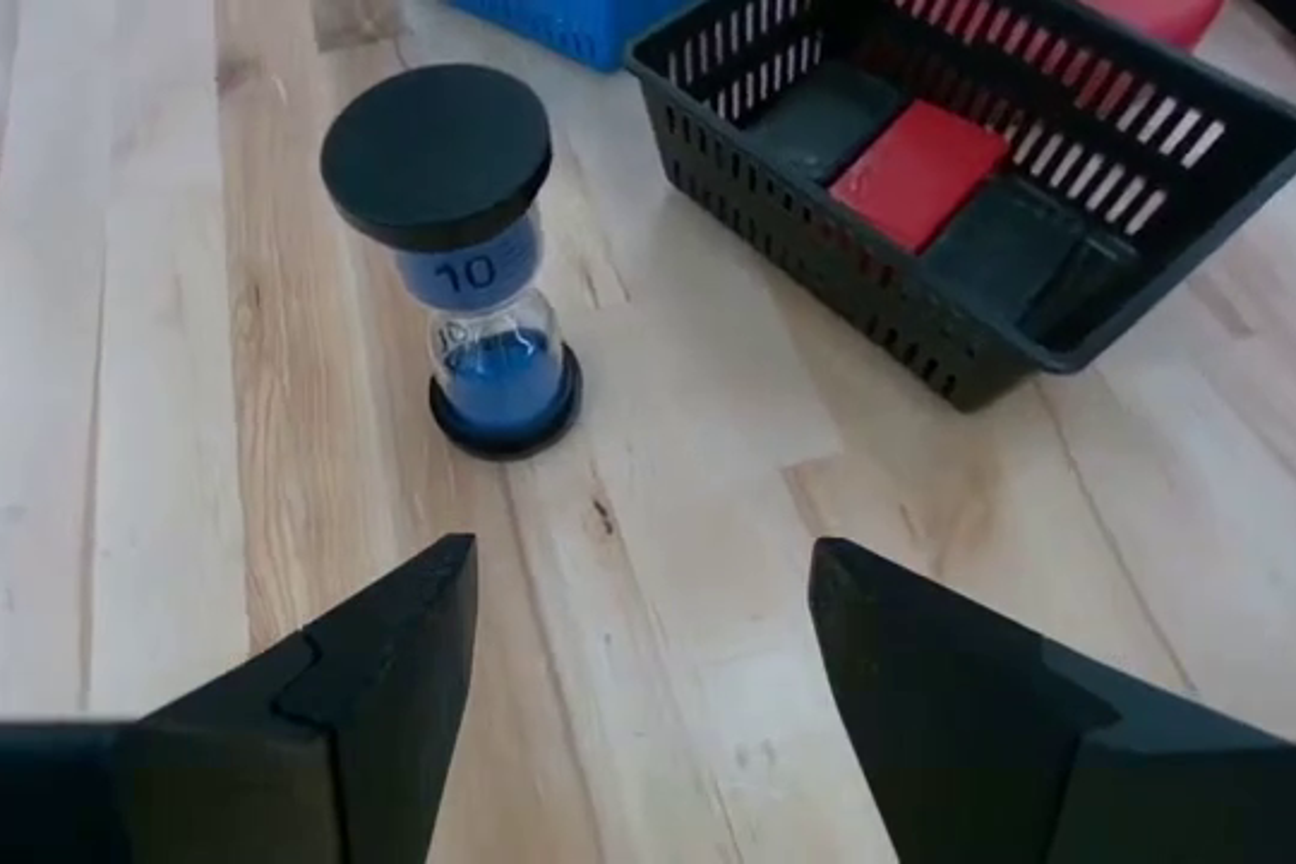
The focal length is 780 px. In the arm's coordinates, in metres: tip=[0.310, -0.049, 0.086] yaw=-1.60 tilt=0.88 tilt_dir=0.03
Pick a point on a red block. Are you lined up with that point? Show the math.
Red block: pixel (920, 176)
Going straight down, the gripper lands at: (642, 707)
Offset right in the image ≈ 0.094 m
Offset up in the image ≈ 0.156 m
Image right, in the arm's axes = (cos(yaw), sin(yaw)) = (cos(-1.60), sin(-1.60)) = (-0.029, -1.000)
Image up, in the arm's axes = (-sin(yaw), cos(yaw)) = (1.000, -0.029)
Move = offset right · image right + offset up · image up = 0.094 · (-0.029, -1.000) + 0.156 · (1.000, -0.029) = (0.153, -0.099) m
Goal = tip + move = (0.310, -0.049) + (0.153, -0.099) = (0.463, -0.148) m
Distance to move = √(0.153² + (-0.099)²) = 0.182 m
Lined up (within 0.02 m)? 0.182 ≥ 0.02, so no
